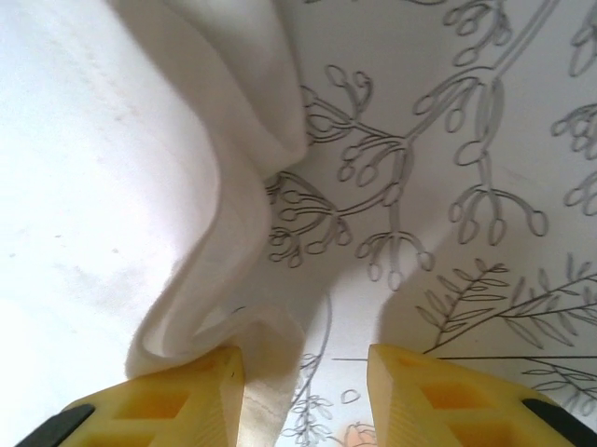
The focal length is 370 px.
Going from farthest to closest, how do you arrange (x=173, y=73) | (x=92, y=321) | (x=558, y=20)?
(x=92, y=321) → (x=173, y=73) → (x=558, y=20)

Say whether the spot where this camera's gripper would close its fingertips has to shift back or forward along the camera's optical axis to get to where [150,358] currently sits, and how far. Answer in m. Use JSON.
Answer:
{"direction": "back", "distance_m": 0.018}

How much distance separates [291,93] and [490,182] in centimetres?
4.7

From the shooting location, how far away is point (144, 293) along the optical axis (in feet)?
0.406

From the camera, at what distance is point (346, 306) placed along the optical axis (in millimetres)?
97

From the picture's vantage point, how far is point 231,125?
8.4 cm

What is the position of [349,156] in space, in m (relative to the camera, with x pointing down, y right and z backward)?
(-0.015, 0.011, -0.083)

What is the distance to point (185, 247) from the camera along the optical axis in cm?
10.4

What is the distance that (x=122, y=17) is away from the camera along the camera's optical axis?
0.291ft

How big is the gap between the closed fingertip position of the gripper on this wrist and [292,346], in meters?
0.011

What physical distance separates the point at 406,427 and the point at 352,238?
4.2 cm

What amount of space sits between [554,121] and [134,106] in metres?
0.095

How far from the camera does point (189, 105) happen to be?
0.086 metres

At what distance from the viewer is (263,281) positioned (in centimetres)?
10.6

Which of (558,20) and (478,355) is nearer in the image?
(558,20)

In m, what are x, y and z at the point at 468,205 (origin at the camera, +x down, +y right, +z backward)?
(-0.004, 0.035, -0.076)

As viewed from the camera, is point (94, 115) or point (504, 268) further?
point (94, 115)

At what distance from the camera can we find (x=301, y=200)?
0.092m

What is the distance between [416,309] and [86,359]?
0.485 ft

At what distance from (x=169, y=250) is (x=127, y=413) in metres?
0.052

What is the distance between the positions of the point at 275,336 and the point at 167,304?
31 mm

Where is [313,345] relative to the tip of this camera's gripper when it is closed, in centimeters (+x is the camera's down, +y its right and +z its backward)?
(0.0, 0.3, -1.3)

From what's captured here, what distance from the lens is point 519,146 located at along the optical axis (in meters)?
0.069

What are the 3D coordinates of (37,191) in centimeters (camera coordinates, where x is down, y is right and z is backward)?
(-1.1, -9.5, -13.0)

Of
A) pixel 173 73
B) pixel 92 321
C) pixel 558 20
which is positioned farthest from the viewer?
pixel 92 321

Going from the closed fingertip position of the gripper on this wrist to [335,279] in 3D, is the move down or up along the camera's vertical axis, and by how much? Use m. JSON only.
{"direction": "up", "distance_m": 0.021}
